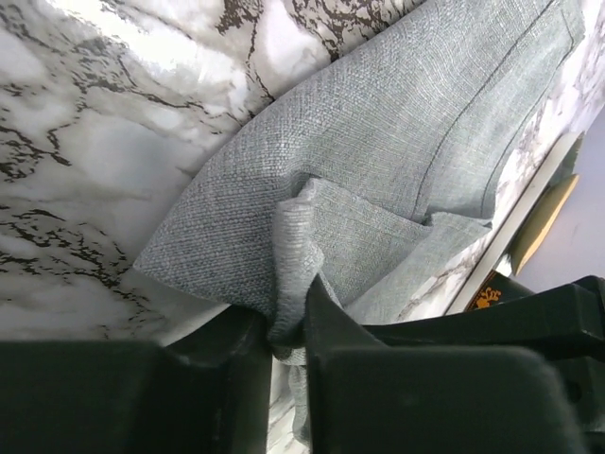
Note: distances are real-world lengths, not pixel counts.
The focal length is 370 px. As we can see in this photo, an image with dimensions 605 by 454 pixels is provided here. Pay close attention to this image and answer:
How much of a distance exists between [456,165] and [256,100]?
0.532ft

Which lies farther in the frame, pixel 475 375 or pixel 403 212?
pixel 403 212

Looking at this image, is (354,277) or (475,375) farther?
(354,277)

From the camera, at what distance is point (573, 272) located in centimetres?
69.0

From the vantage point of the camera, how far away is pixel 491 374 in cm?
3.2

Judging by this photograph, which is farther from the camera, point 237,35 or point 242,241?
point 242,241

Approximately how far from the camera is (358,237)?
173 mm

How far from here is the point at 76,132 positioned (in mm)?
75

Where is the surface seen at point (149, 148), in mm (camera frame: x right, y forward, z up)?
(-37, 88, 20)

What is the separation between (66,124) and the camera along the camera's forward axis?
73 millimetres

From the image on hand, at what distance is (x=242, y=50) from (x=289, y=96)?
0.021 meters

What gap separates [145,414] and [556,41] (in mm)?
292

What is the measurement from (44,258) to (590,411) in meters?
0.156

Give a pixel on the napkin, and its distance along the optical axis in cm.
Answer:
(397,124), 15.2 cm

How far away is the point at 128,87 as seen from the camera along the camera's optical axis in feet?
0.256

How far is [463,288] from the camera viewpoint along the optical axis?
1.669ft

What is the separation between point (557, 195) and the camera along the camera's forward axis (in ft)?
1.893

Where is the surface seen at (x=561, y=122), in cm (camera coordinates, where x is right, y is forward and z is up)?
(31.3, 44.6, 13.3)
